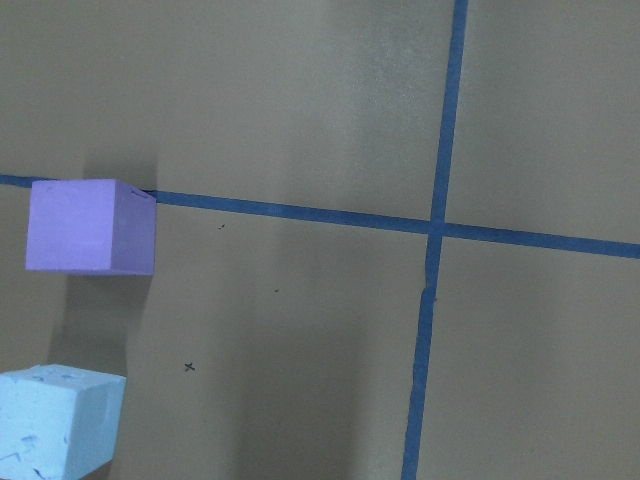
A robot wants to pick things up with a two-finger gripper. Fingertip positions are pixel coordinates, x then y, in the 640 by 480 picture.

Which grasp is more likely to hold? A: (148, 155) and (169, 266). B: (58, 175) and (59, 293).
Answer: B

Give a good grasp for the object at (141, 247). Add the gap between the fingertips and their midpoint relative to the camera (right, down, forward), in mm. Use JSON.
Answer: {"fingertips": [[96, 293], [101, 170]], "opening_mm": 89, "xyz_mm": [-158, -5, 328]}

